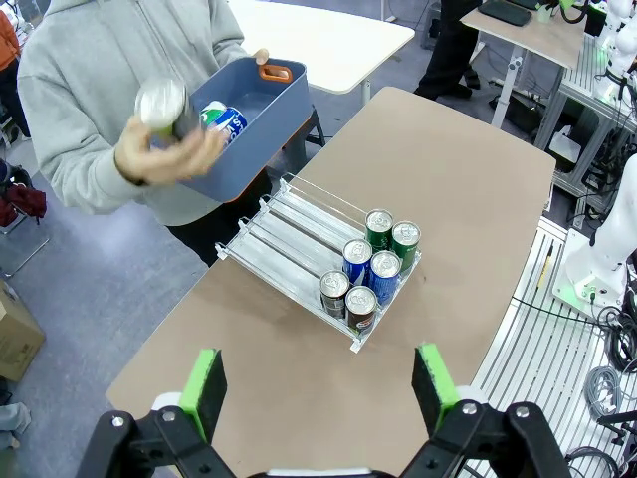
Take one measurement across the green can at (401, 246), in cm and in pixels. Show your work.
True size ≈ 4.5 cm
Endpoints: (392, 246), (417, 246)
Size in pixels = 417 − 392 = 25 px
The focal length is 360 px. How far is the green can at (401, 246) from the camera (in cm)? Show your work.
Depth = focal length × true size ÷ size in pixels = 360 × 4.5 ÷ 25 = 64.8 cm
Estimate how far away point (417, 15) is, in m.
3.20
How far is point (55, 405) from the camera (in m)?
1.41
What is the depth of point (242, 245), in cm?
80.0
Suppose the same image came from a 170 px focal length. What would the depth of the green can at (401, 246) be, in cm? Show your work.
Depth = focal length × true size ÷ size in pixels = 170 × 4.5 ÷ 25 = 30.6 cm
